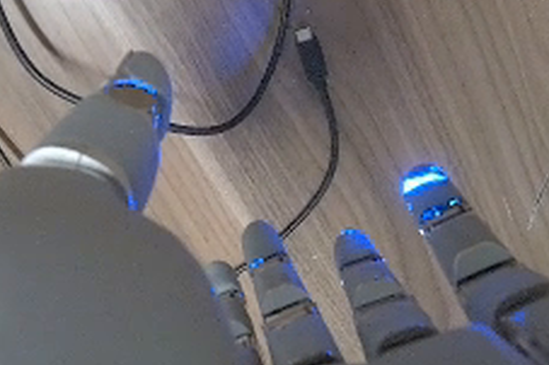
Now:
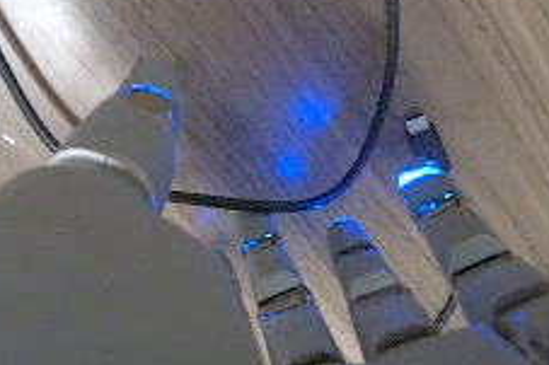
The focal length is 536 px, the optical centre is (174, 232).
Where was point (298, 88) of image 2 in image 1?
out of view
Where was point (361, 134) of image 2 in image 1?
[262, 36]
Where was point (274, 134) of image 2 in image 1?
[194, 25]
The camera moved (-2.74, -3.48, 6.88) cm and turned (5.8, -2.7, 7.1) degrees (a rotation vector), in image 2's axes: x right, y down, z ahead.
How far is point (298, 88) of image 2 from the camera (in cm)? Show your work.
Same point in image 1: out of view, so can't triangulate
Depth by eye: about 21.2 cm
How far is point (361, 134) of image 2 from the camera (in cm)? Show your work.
Same point in image 1: (262, 36)
Lens distortion: small, but non-square pixels can throw off triangulation
Depth by eye: about 22.1 cm
